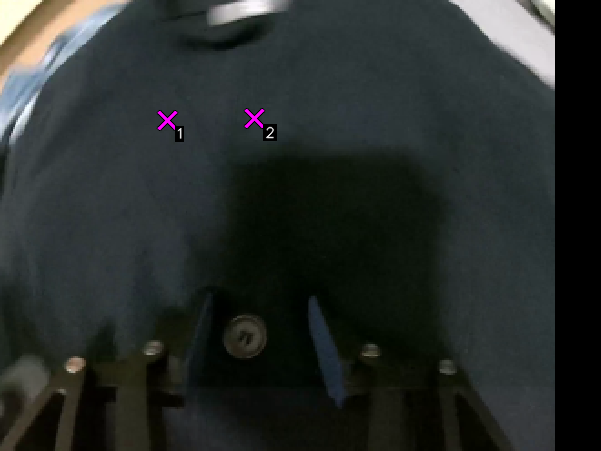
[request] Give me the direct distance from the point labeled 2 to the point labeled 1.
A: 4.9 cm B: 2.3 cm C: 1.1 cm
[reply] A
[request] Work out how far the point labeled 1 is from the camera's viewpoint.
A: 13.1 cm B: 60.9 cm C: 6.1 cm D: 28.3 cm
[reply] A
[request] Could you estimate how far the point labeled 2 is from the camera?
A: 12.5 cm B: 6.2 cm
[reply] A
